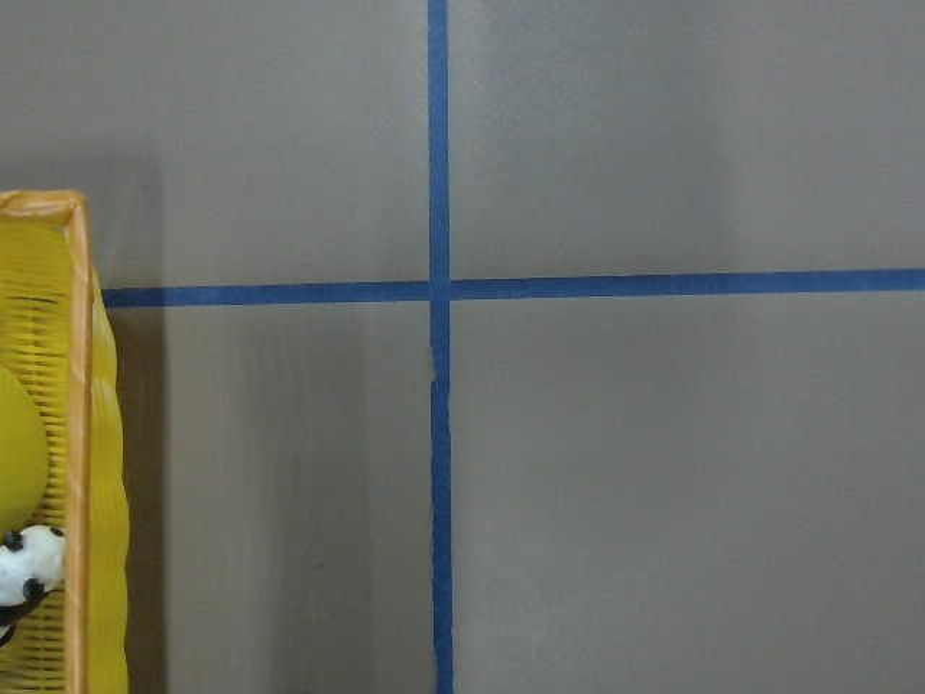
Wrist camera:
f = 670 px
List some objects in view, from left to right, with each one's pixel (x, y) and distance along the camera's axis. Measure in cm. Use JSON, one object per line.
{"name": "yellow ball", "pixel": [23, 441], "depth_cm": 34.1}
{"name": "panda figurine", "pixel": [32, 558], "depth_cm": 29.6}
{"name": "yellow basket", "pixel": [57, 339], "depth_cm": 34.4}

